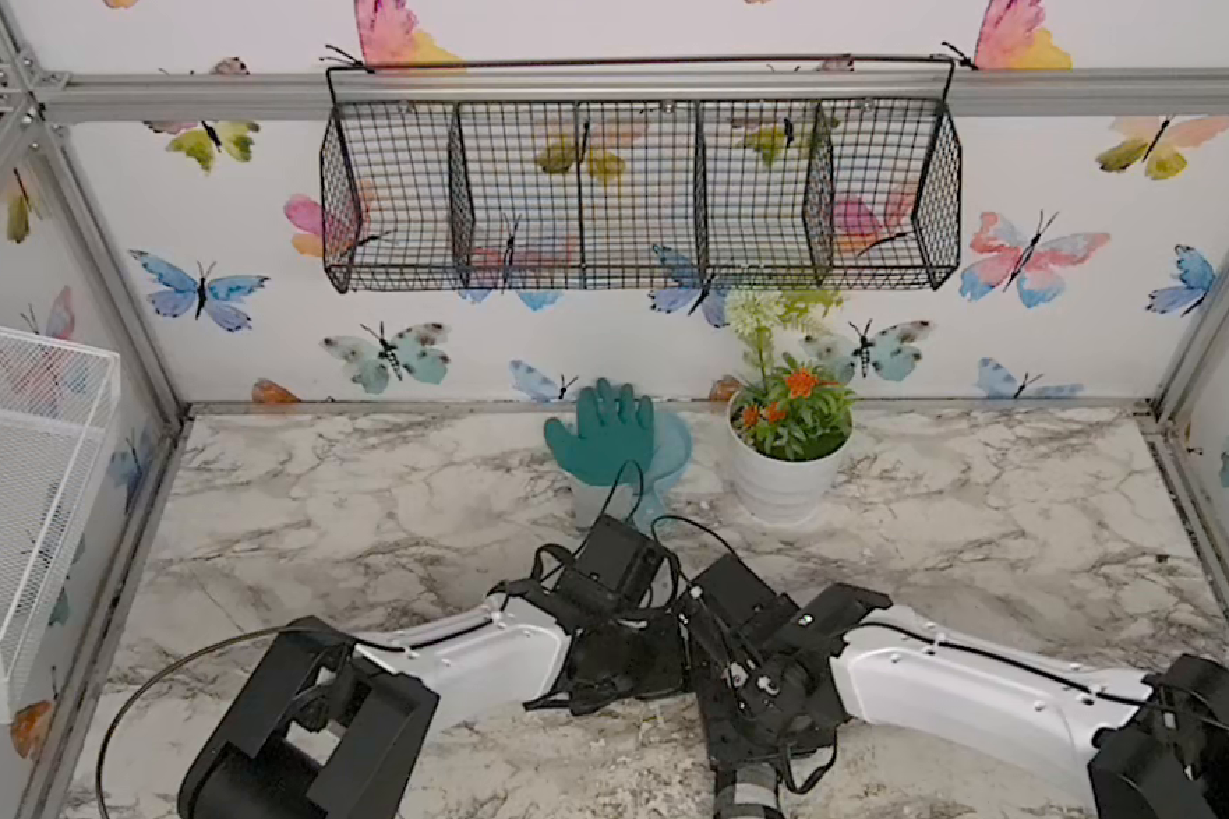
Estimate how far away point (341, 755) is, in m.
0.522
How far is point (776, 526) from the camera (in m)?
1.126
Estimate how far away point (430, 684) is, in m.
0.566
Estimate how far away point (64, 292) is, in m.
1.068
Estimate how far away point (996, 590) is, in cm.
107.3
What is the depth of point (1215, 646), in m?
1.031
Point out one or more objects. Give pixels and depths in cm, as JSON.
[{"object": "potted plant white pot", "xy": [788, 433], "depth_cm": 102.5}]
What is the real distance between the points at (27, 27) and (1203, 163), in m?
1.094
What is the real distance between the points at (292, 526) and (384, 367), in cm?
22.7
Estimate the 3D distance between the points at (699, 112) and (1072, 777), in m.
0.663
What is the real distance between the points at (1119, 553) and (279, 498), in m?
0.904
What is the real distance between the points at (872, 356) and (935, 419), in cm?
10.3
